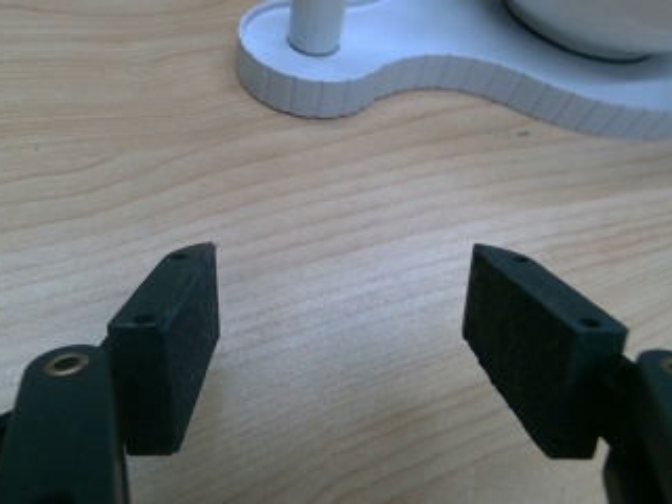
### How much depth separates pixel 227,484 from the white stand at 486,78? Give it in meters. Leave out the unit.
0.137

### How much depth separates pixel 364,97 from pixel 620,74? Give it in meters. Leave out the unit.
0.043

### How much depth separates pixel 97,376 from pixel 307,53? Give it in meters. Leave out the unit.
0.174

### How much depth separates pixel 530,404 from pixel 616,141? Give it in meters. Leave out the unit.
0.195

